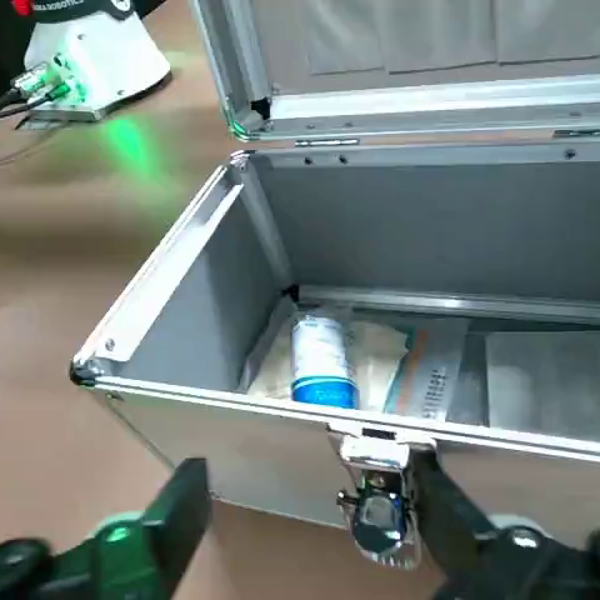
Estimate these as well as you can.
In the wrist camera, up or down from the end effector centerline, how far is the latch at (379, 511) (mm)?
7mm down
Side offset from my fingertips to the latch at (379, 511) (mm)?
18mm to the right
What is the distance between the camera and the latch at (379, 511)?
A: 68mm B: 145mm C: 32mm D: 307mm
B: 145mm
